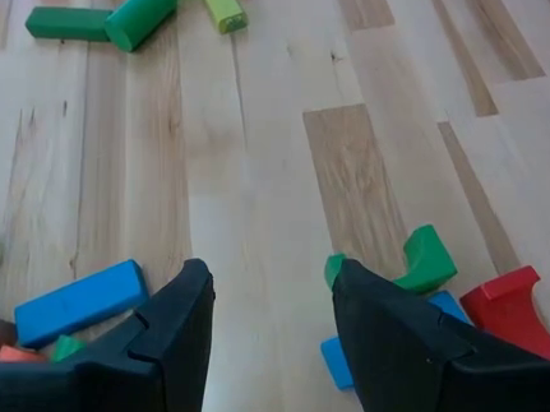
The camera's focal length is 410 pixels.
**Question:** Taking depth into account, what's the distance between the spot at (471, 282) and the spot at (377, 26)?
A) 14.6 cm
B) 31.3 cm
C) 21.3 cm
D) 9.9 cm
**Answer:** C

**Question:** If I'm looking through this camera, how far away is the spot at (471, 282)?
A) 25.1 cm
B) 12.9 cm
C) 48.6 cm
D) 94.4 cm
**Answer:** A

**Question:** Work out whether the spot at (152, 174) or the spot at (377, 26) is the more distant one.
A) the spot at (377, 26)
B) the spot at (152, 174)
**Answer:** A

**Question:** distance from camera to the spot at (516, 92)?
A) 31.1 cm
B) 50.4 cm
**Answer:** A

